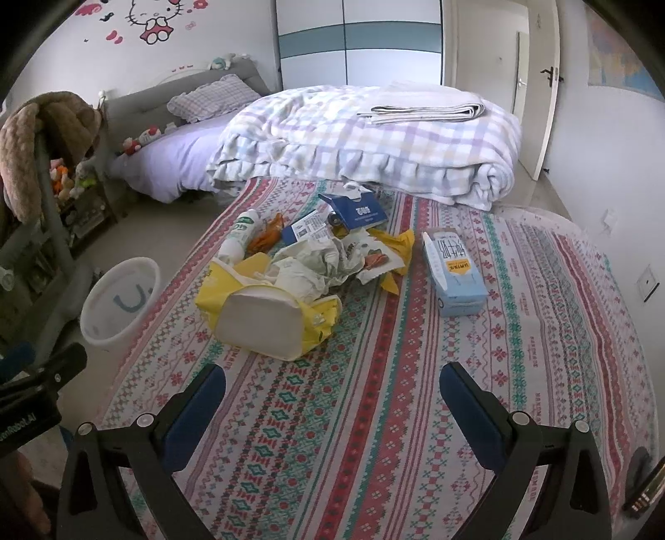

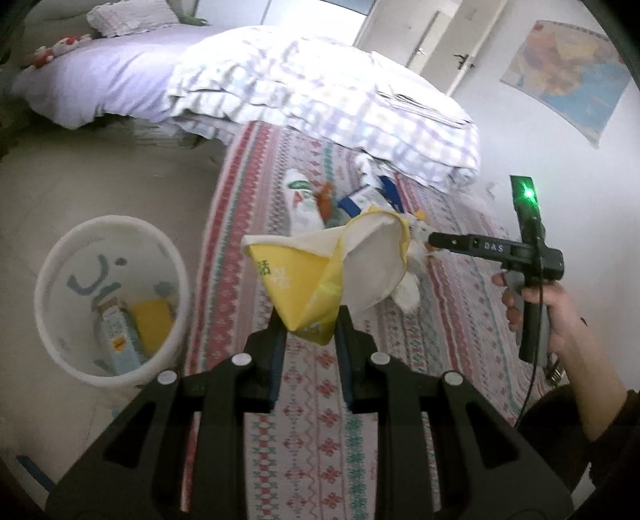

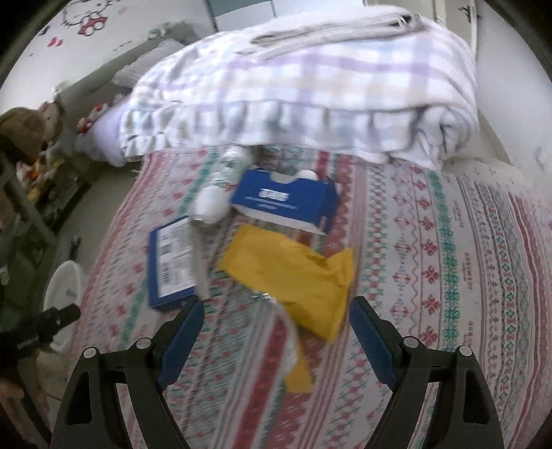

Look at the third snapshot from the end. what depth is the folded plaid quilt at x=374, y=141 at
36.4 cm
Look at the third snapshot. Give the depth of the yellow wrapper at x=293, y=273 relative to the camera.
17.3 cm
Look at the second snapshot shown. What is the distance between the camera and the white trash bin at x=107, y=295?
27.3 cm
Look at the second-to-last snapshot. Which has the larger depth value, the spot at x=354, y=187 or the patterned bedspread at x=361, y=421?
the spot at x=354, y=187
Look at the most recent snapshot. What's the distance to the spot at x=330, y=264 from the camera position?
17.4 cm
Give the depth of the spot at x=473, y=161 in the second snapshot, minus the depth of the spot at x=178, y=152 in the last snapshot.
8.6 cm
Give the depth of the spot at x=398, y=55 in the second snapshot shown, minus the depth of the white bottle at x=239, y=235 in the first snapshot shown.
229.0 cm
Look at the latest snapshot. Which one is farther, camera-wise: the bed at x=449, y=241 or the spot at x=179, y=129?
the spot at x=179, y=129
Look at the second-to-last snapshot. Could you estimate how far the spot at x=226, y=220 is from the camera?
26.2 cm
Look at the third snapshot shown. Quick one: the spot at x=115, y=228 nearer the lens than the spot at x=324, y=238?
no
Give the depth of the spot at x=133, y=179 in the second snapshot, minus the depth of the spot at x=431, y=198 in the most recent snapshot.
41.6 cm
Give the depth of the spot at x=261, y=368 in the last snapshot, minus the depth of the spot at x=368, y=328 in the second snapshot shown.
-10.0 cm
